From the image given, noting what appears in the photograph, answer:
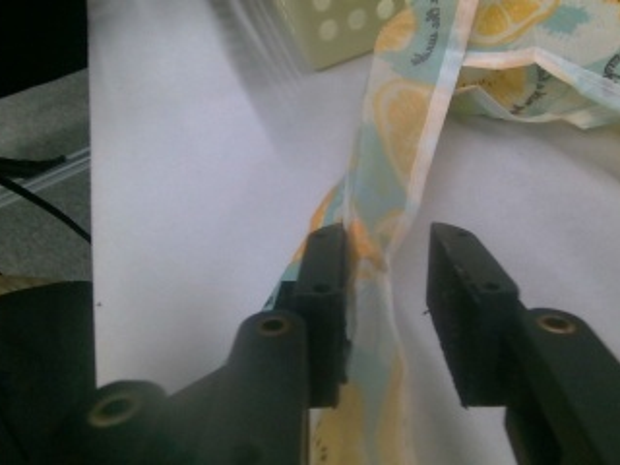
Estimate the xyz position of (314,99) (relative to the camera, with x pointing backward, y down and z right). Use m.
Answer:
(-0.210, -0.066, 0.003)

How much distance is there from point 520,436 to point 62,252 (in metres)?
1.26

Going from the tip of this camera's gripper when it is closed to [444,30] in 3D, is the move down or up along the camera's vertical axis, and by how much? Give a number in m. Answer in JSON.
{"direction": "up", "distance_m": 0.083}

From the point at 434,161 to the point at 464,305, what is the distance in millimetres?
106

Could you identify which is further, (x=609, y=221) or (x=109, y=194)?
(x=109, y=194)

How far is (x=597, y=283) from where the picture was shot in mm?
128

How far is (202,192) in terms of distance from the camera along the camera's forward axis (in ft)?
0.64

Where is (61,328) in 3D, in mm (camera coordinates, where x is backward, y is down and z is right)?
(-300, 65, -168)

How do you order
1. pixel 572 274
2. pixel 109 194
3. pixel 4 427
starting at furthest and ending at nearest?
pixel 4 427, pixel 109 194, pixel 572 274

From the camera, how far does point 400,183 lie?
128mm

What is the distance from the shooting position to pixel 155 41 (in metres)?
0.28

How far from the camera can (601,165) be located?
149mm

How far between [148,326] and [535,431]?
143mm

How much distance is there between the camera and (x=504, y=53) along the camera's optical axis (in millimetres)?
154

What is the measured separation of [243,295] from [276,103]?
0.342ft

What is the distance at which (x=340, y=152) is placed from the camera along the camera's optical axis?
187 millimetres

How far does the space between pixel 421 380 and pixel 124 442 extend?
0.10m

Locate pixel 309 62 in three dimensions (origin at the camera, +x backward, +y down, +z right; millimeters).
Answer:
(-227, -91, 0)

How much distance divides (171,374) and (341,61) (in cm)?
16.7

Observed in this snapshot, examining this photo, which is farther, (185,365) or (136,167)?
(136,167)

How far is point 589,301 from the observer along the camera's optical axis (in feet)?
0.41

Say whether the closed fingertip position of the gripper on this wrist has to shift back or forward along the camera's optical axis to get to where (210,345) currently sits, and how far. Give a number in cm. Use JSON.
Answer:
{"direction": "forward", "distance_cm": 4.4}

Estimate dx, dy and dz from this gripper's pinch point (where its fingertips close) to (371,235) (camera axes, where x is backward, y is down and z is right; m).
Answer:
(-0.004, -0.008, -0.003)

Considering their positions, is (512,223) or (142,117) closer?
(512,223)

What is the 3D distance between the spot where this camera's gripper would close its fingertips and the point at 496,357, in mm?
45

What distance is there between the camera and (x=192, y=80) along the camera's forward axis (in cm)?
24.5

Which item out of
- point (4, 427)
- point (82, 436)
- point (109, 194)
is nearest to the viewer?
point (82, 436)
